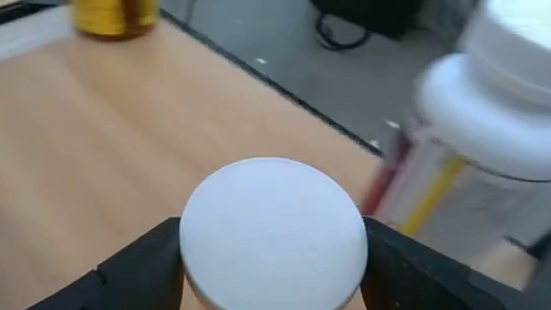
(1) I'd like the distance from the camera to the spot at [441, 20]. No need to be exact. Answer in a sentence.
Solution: The range from the camera to the spot at [441, 20] is 275 centimeters.
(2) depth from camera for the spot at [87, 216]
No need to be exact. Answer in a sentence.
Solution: The z-distance from the camera to the spot at [87, 216] is 21 centimeters.
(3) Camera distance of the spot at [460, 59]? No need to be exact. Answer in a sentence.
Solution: The spot at [460, 59] is at a depth of 17 centimeters.
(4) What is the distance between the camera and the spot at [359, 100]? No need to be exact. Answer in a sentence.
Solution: The spot at [359, 100] appears at a camera distance of 206 centimeters.
